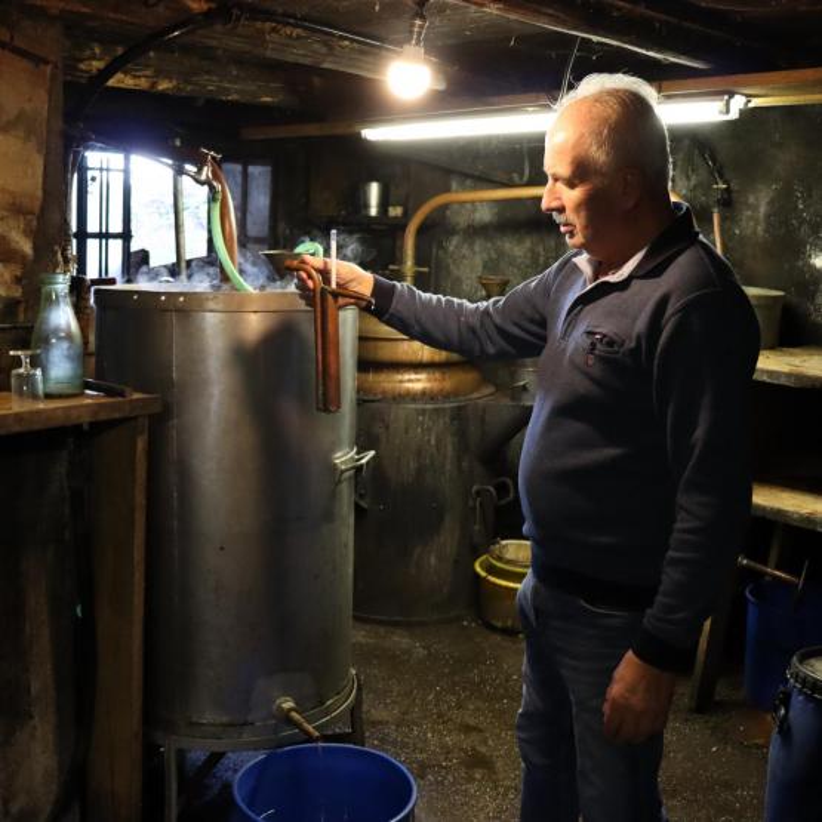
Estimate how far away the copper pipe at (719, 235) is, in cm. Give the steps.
Edge pixels: (717, 208), (720, 255)
Physical span ~ 26.4 cm
Span in the image = sqrt((720 - 717)**2 + (255 - 208)**2) = 47 px
Focal length ~ 930 px
Depth = focal length * physical span / span in the image = 930 * 26.4 / 47 = 522.4 cm
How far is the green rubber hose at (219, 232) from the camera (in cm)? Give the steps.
Edge pixels: (210, 187), (246, 292)
Physical span ~ 38.6 cm
Span in the image = sqrt((246 - 210)**2 + (292 - 187)**2) = 111 px
Depth = focal length * physical span / span in the image = 930 * 38.6 / 111 = 323.4 cm
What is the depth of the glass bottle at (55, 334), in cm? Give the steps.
Edge pixels: (51, 273), (62, 396)
Physical span ~ 37.7 cm
Span in the image = sqrt((62 - 51)**2 + (396 - 273)**2) = 123 px
Depth = focal length * physical span / span in the image = 930 * 37.7 / 123 = 285.0 cm
